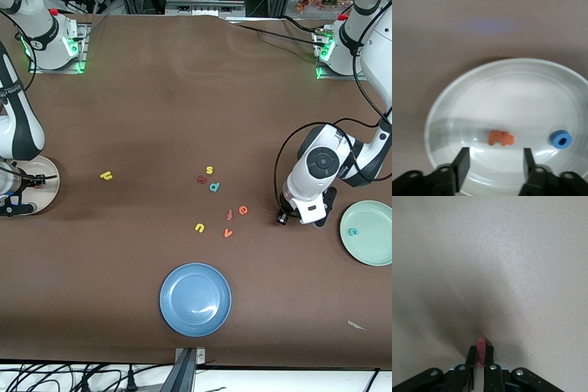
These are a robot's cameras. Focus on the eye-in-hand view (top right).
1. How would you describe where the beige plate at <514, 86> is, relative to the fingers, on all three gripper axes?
0.7 inches right, 2.8 inches up, 0.4 inches forward
